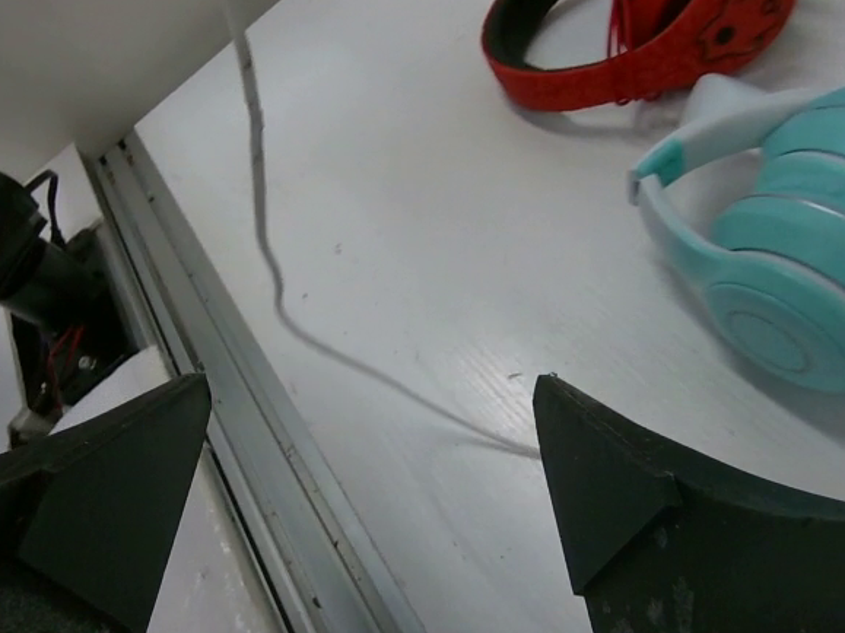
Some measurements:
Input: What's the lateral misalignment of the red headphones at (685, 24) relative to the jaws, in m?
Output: 0.153 right
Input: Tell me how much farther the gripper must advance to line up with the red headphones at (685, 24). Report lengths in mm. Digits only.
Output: 216
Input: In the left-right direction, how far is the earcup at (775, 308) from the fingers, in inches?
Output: 5.5 right
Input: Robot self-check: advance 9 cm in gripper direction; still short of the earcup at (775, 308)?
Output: no
